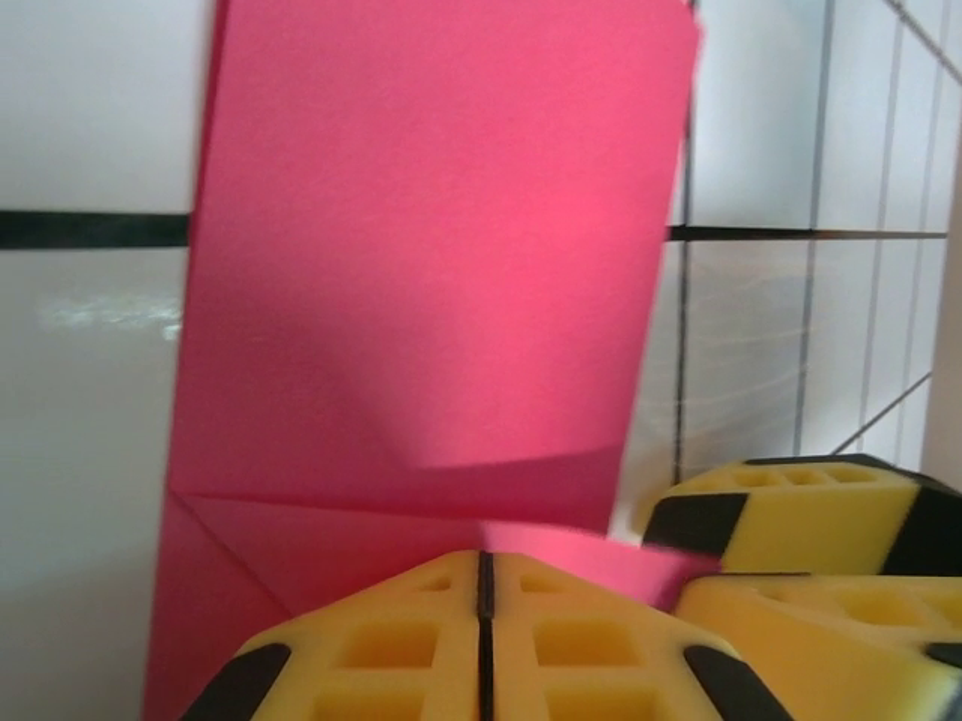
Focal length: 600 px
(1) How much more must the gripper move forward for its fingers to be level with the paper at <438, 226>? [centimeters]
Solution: 2.5 centimeters forward.
